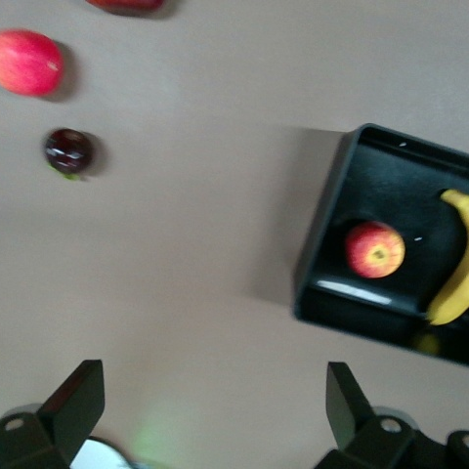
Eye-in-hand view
1. With the camera turning leftward, would whatever is at the centre of the current view leave the shot earlier or later than the small dark fruit near column 69, row 150?
earlier
2. In a mirror-image copy of this photo, is the apple near column 375, row 246 to the left or right of the small dark fruit near column 69, row 150?
left
